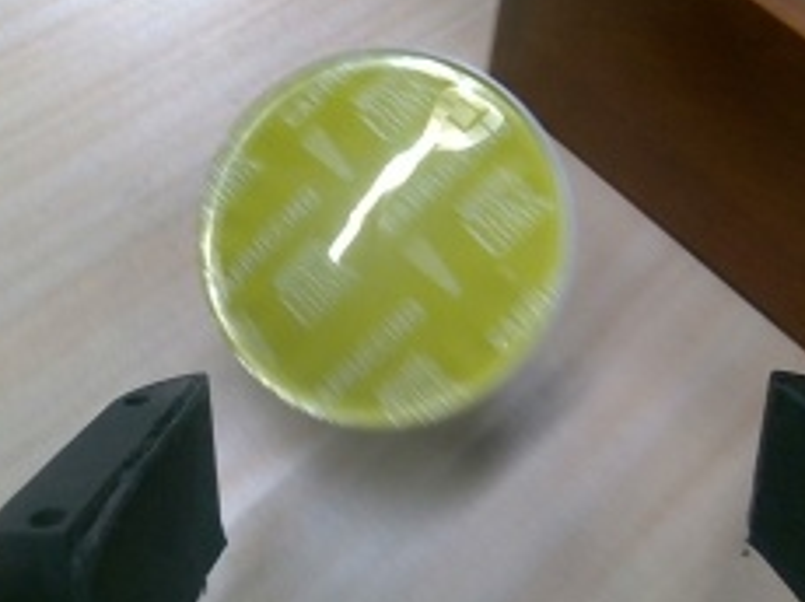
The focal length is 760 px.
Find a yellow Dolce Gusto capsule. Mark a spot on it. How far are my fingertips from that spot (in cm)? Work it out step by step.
Where the fingertips would meet: pixel (474, 422), depth ≈ 11.4 cm
Yellow Dolce Gusto capsule: pixel (386, 204), depth ≈ 10.9 cm
Forward = object depth − fingertip depth = 10.9 − 11.4 = -0.5 cm
Right of the fingertips ≈ -1.3 cm
Down from the fingertips ≈ -3.1 cm
Straight-line distance = √(forward² + right² + down²) = √((-0.5)² + (-1.3)² + (-3.1)²) = 3.4 cm
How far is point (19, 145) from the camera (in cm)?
15.4
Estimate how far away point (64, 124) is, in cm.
15.7
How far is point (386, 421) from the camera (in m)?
0.107
